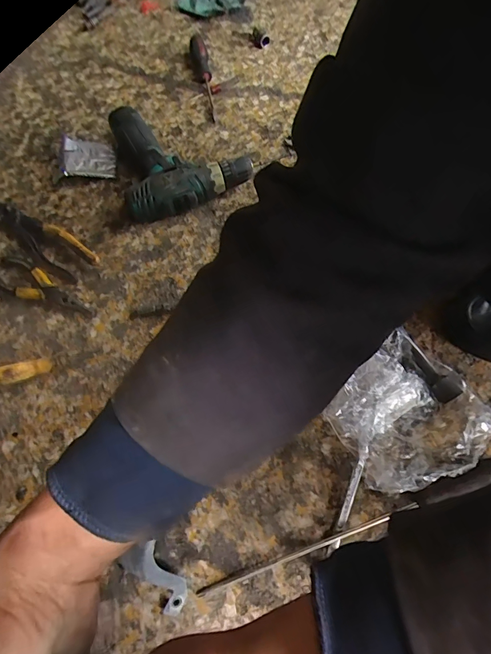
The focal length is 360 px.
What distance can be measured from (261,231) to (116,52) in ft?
2.634

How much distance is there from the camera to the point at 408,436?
420mm

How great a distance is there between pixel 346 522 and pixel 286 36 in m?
0.881

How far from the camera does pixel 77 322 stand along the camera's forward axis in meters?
0.491

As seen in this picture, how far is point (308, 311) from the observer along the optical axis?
0.563ft

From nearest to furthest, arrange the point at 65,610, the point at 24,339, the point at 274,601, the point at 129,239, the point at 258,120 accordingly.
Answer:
the point at 65,610, the point at 274,601, the point at 24,339, the point at 129,239, the point at 258,120

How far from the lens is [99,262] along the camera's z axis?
1.686ft

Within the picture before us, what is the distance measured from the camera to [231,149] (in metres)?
0.619

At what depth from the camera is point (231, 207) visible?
1.872 ft

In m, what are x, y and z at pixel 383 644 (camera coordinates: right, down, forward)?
(0.047, 0.108, 0.123)

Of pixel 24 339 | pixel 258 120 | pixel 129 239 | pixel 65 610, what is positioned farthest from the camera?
pixel 258 120

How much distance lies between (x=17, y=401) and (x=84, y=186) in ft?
1.120

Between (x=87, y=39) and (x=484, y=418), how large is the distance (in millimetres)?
954

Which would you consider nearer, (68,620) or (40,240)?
(68,620)

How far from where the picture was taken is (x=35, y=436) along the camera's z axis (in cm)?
43.5

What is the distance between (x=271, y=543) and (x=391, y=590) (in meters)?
0.288

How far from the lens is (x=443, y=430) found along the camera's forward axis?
42.3cm

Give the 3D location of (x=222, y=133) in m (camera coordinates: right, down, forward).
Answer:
(-0.040, -0.332, 0.622)

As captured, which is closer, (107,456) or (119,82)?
(107,456)

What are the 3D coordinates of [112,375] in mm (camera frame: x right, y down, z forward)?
(-169, 62, 460)

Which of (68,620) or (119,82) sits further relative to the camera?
(119,82)

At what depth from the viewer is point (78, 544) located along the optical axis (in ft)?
0.564

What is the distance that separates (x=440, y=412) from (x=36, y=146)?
2.431 ft
